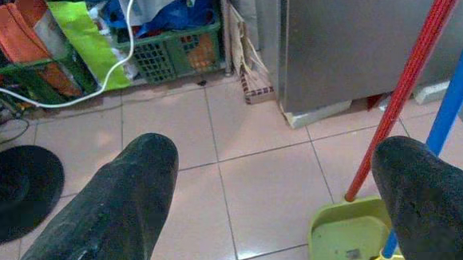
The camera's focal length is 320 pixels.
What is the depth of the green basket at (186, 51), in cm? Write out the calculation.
Actual span ≈ 25.2 cm
Edges: (137, 65), (218, 43)
Apparent span = √((218 − 137)² + (65 − 43)²) = 84 px
Depth = focal length × actual span ÷ apparent span = 320 × 25.2 ÷ 84 = 96.0 cm
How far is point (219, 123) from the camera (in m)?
1.029
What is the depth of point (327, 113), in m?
0.993
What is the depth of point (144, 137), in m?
0.096
